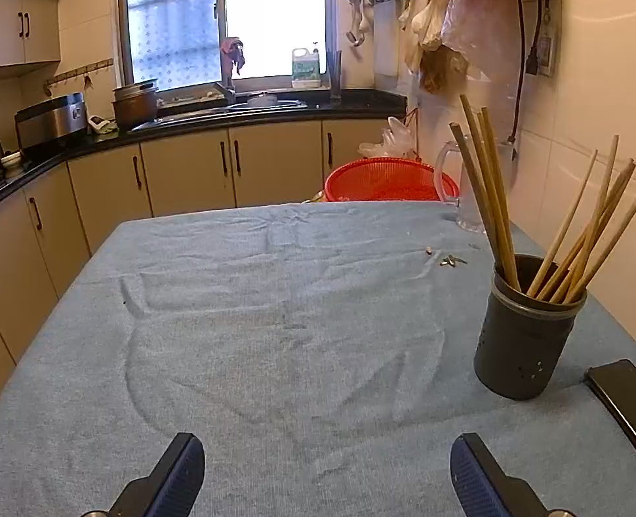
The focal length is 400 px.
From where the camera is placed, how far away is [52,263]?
4.363ft

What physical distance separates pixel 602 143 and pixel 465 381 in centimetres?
50.5

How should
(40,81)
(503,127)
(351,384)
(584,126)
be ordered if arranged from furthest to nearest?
(40,81) > (503,127) > (584,126) > (351,384)

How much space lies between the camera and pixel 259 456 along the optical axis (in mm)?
258

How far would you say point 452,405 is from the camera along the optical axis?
29.7 cm

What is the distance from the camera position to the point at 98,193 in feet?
5.103

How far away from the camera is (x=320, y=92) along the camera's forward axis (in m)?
1.981

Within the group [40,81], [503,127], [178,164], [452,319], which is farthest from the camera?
[40,81]

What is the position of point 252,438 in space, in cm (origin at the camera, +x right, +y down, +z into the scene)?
(-4.9, 13.1, 27.2)

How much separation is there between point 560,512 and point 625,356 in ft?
1.298

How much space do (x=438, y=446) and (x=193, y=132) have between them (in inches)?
60.15

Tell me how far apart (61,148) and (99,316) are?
1.448 meters

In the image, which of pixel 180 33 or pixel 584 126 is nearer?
pixel 584 126

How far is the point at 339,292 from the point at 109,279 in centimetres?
31.4

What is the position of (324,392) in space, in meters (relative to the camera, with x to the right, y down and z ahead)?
(0.005, 0.109, 0.315)

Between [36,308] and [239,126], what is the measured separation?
102.2cm

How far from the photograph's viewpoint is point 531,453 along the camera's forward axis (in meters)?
0.244

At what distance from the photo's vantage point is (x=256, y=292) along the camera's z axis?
45.9 centimetres

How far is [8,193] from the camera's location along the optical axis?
3.443 ft

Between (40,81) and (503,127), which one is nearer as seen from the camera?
(503,127)

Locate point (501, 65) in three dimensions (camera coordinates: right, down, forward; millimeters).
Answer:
(377, -427, 726)

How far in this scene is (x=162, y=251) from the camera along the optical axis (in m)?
0.569
